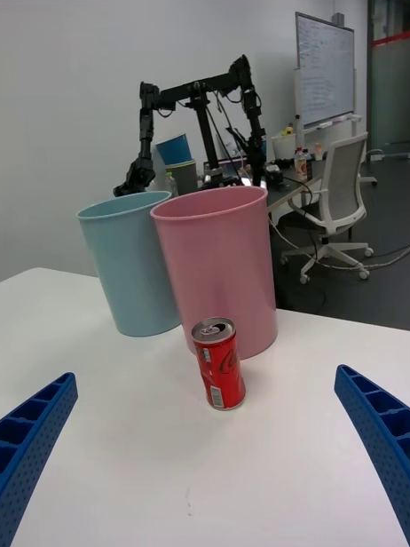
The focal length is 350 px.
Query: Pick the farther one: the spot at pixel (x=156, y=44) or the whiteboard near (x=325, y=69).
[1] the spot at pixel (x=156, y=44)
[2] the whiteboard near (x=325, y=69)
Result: [2]
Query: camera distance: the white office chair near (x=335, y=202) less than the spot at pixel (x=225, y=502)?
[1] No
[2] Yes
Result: [1]
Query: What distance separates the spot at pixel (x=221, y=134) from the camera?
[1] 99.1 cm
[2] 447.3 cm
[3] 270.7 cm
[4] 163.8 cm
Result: [3]
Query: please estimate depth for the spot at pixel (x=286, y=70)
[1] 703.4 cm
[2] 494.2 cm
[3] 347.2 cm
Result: [3]
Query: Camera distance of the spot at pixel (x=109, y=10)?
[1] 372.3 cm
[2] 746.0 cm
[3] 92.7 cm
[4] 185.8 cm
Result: [4]
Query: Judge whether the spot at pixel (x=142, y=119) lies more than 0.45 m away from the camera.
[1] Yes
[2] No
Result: [1]
